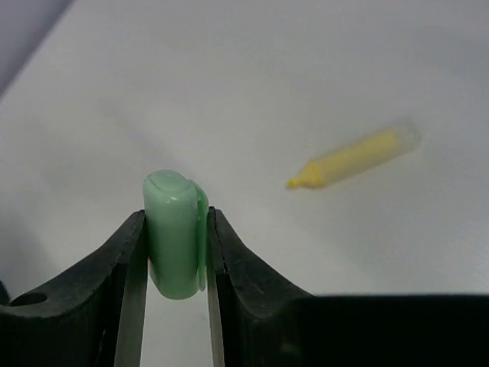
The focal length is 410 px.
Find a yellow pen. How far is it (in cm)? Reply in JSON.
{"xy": [357, 157], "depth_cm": 30.8}
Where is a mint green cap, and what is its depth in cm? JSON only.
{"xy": [175, 233], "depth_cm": 13.0}
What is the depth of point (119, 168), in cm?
43.3
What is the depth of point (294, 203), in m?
0.329
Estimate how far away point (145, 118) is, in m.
0.443
